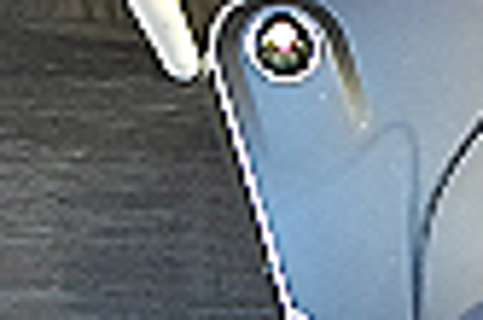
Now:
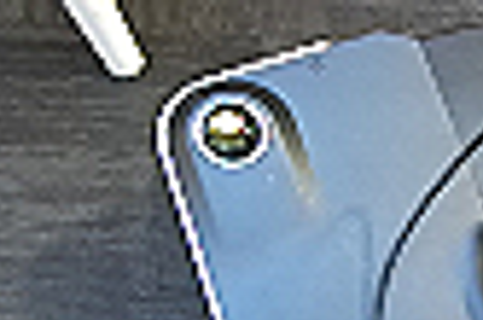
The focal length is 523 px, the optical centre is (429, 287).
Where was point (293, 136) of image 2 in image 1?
[346, 57]
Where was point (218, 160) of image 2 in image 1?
[270, 73]
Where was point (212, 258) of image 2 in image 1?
[262, 175]
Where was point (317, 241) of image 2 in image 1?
[366, 163]
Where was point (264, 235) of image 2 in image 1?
[314, 154]
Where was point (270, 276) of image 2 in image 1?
[319, 195]
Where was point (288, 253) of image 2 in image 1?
[337, 173]
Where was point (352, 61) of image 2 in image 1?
out of view
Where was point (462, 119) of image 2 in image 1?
out of view
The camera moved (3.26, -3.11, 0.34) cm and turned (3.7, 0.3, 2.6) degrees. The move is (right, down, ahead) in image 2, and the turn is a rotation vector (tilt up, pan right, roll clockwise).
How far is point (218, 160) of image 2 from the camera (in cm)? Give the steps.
In image 1: (270, 73)
Lens distortion: small
Corrected for the turn = (270, 73) rotated by (-3.7, -0.3, -2.6) degrees = (262, 118)
Parallax in x = 262 - 218 = 44 px
Pixels from centre = 262 - 429 = -167 px
Depth = (focal length * move right - pixels from centre * move ahead) / parallax = (523 * 3.26 - (-167) * 0.34) / 44 = (1704.98 - (-56.78)) / 44 = 1761.76 / 44 = 40.0 cm
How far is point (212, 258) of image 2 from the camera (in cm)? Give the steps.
In image 1: (262, 175)
Lens distortion: small
Corrected for the turn = (262, 175) rotated by (-3.7, -0.3, -2.6) degrees = (257, 217)
Parallax in x = 257 - 212 = 45 px
Pixels from centre = 257 - 429 = -172 px
Depth = (focal length * move right - pixels from centre * move ahead) / parallax = (523 * 3.26 - (-172) * 0.34) / 45 = (1704.98 - (-58.48)) / 45 = 1763.46 / 45 = 39.2 cm
